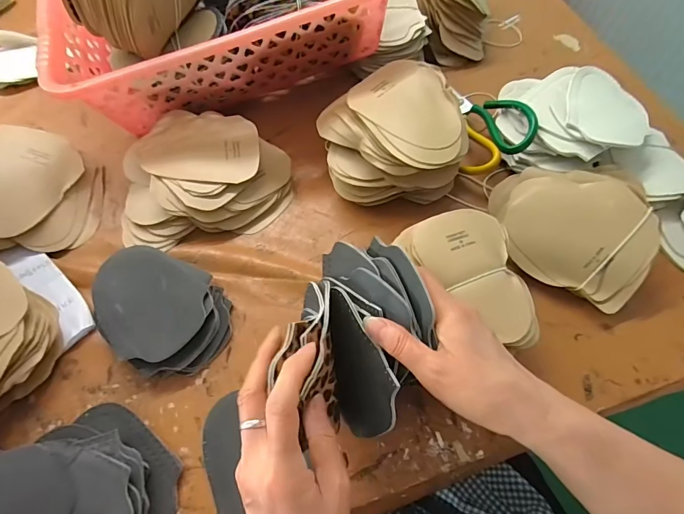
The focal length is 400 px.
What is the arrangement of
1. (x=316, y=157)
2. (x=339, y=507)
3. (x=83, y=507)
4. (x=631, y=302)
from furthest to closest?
(x=316, y=157)
(x=631, y=302)
(x=83, y=507)
(x=339, y=507)

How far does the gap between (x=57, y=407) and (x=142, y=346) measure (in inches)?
3.94

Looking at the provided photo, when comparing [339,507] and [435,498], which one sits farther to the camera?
[435,498]

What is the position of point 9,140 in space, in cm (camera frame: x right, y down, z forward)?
(-37.6, -13.2, 45.6)

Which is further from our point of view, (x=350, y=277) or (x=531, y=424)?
(x=350, y=277)

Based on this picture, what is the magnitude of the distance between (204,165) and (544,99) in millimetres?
412

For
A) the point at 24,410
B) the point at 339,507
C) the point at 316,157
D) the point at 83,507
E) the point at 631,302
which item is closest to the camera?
the point at 339,507

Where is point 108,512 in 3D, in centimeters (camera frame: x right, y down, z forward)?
(-18.0, 19.7, 31.2)

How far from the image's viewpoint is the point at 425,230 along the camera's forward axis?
38.4cm

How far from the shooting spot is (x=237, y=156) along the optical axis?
1.536 ft

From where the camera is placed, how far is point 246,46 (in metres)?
0.44

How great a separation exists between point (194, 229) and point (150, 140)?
0.12m

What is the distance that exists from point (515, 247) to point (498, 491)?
0.870 ft

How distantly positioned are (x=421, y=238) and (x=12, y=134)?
0.47 m

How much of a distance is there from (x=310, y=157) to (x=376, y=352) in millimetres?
304

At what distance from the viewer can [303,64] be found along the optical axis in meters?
0.50

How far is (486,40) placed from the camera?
604 mm

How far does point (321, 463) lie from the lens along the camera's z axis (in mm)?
270

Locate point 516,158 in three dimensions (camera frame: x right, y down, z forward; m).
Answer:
(0.213, -0.120, 0.492)

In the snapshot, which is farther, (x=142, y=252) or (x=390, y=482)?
(x=142, y=252)

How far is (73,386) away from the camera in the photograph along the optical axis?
0.39 metres

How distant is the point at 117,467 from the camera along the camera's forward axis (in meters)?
0.33

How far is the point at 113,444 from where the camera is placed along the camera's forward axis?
0.35 m
